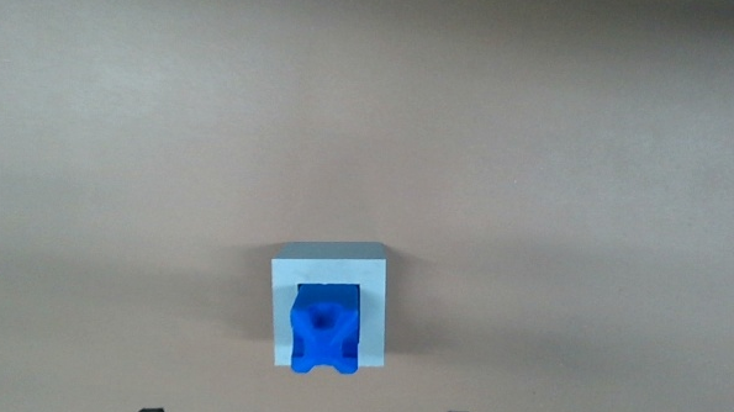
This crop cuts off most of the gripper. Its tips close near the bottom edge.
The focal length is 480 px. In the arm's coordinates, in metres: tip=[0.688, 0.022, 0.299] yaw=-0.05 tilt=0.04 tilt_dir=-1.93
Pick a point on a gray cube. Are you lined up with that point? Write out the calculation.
Gray cube: at (329, 270)
Where the gripper would land: (337, 268)
Offset right in the image ≈ -0.006 m
Offset up in the image ≈ -0.002 m
Image right, in the arm's axes = (cos(yaw), sin(yaw)) = (cos(-0.05), sin(-0.05)) = (0.999, -0.050)
Image up, in the arm's axes = (-sin(yaw), cos(yaw)) = (0.050, 0.999)
Move = offset right × image right + offset up × image up = -0.006 × (0.999, -0.050) + (-0.002) × (0.050, 0.999) = (-0.006, -0.002) m
Target = tip + move = (0.688, 0.022) + (-0.006, -0.002) = (0.682, 0.020) m
Distance to move = √((-0.006)² + (-0.002)²) = 0.006 m
Lined up (within 0.02 m)? 0.006 < 0.02, so yes
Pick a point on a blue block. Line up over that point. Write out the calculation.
Blue block: at (323, 331)
Where the gripper would land: (337, 268)
Offset right in the image ≈ -0.008 m
Offset up in the image ≈ -0.028 m
Image right, in the arm's axes = (cos(yaw), sin(yaw)) = (cos(-0.05), sin(-0.05)) = (0.999, -0.050)
Image up, in the arm's axes = (-sin(yaw), cos(yaw)) = (0.050, 0.999)
Move = offset right × image right + offset up × image up = -0.008 × (0.999, -0.050) + (-0.028) × (0.050, 0.999) = (-0.009, -0.028) m
Target = tip + move = (0.688, 0.022) + (-0.009, -0.028) = (0.679, -0.006) m
Distance to move = √((-0.009)² + (-0.028)²) = 0.029 m
Lined up before the move (within 0.02 m)? 0.029 ≥ 0.02, so no
